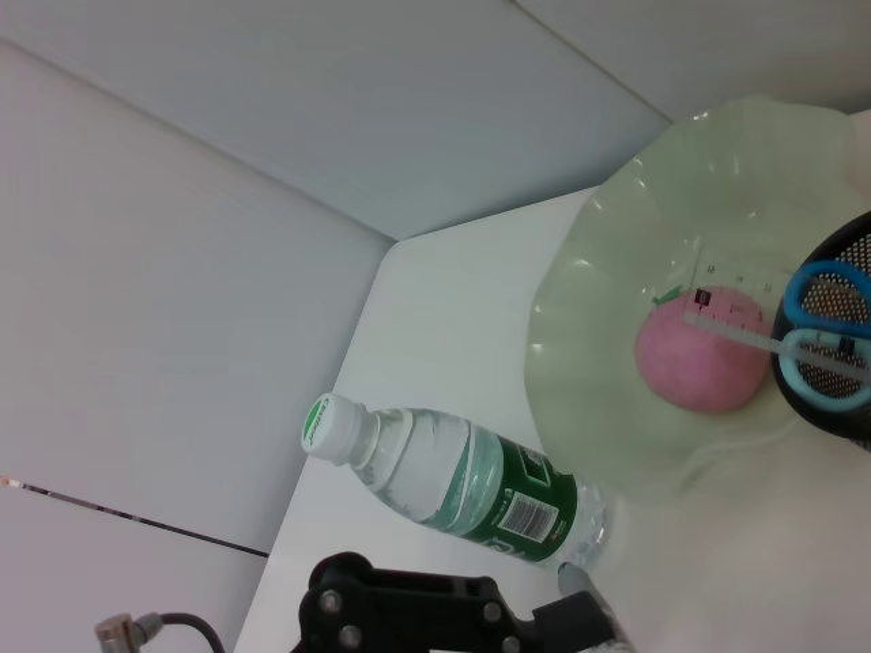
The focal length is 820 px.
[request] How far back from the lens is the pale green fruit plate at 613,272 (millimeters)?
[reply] about 498 mm
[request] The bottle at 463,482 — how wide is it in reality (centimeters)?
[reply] about 5.7 cm
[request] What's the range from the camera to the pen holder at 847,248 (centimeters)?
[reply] about 28.8 cm
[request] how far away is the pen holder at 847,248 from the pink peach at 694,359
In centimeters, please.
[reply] about 11.3 cm
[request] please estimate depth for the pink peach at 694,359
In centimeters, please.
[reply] about 39.0 cm
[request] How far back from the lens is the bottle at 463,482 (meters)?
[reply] about 0.416 m
